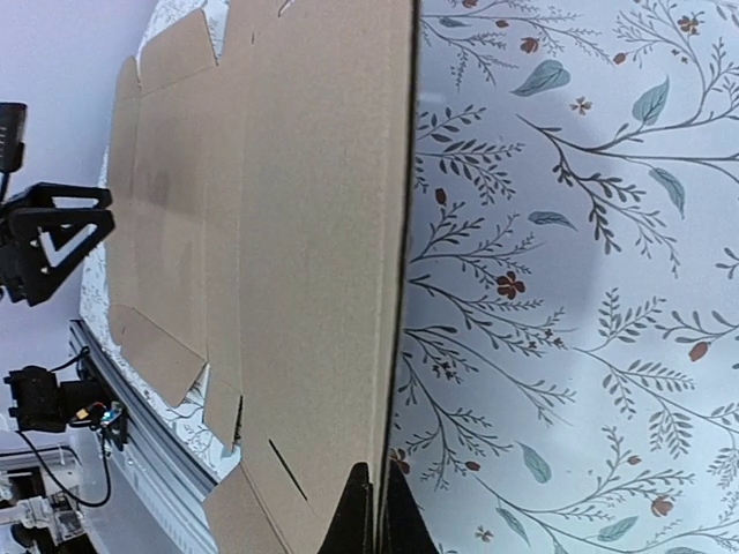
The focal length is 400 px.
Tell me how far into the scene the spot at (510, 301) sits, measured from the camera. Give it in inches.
Roughly 7.4 in.
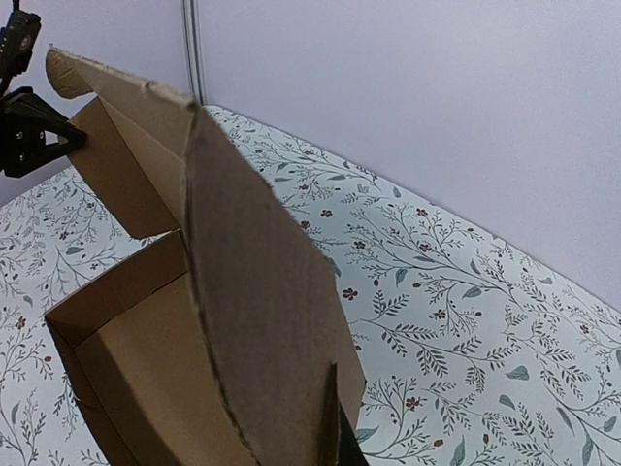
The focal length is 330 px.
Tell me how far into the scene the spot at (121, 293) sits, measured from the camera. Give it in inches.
Roughly 12.5 in.
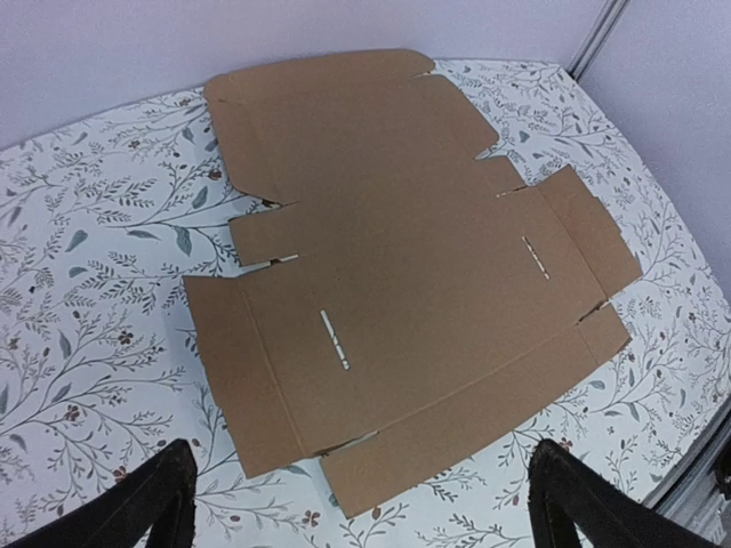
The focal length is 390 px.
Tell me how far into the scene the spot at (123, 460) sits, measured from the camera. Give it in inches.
Roughly 10.4 in.
